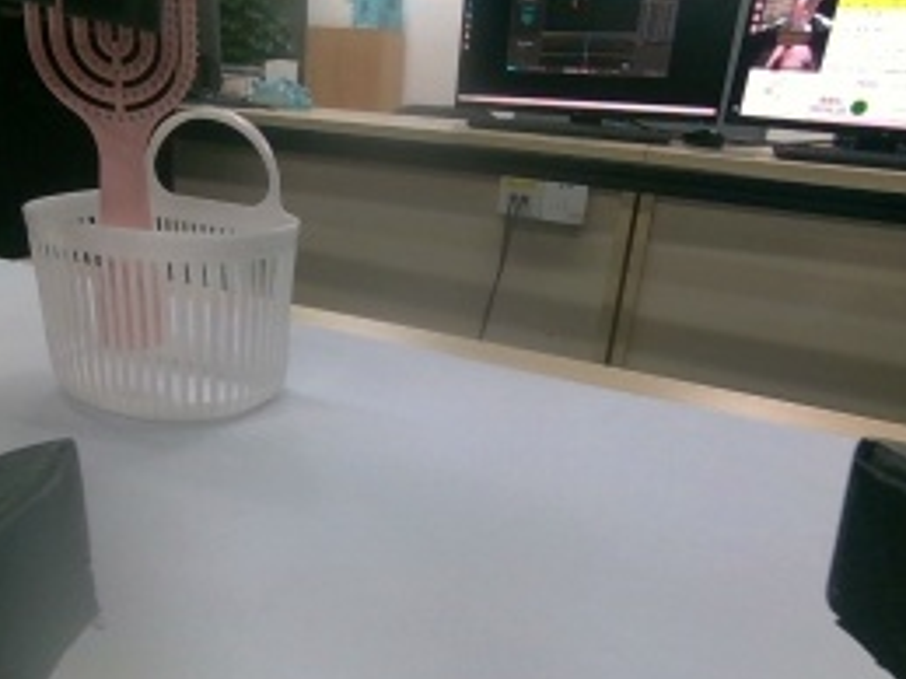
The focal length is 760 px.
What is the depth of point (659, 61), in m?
1.647
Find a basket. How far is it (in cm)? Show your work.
Pixel: (166, 316)
Edges: (41, 289), (297, 249)
Apparent size = sqrt((297 - 41)^2 + (289 - 249)^2) = 259 px
True size ≈ 12.5 cm
Distance from the camera = focal length * true size / apparent size = 760 * 12.5 / 259 = 36.7 cm
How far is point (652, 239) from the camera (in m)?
1.464
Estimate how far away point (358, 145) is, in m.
1.609
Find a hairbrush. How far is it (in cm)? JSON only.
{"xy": [113, 99], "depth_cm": 33.9}
